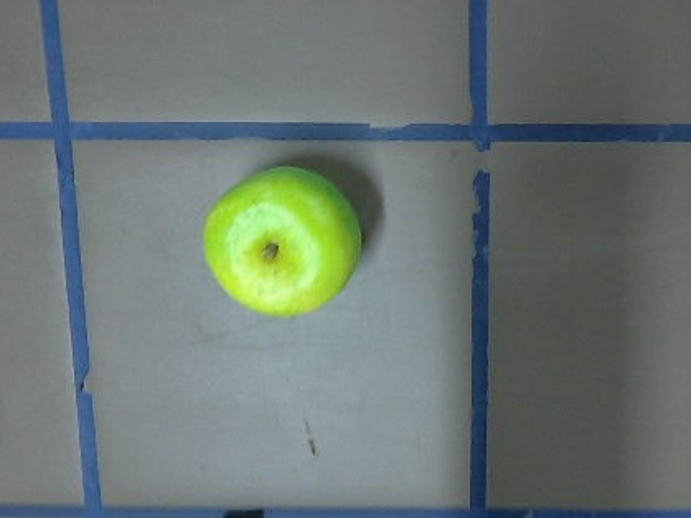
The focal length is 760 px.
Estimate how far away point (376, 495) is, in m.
0.48
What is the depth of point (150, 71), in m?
0.43
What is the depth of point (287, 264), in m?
0.39
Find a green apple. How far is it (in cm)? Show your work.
Pixel: (284, 236)
Edges: (223, 287), (344, 196)
Span in pixels = √((344 - 223)² + (287 - 196)²) = 151 px
True span ≈ 7.9 cm
Depth = focal length × true span / span in pixels = 760 × 7.9 / 151 = 39.8 cm
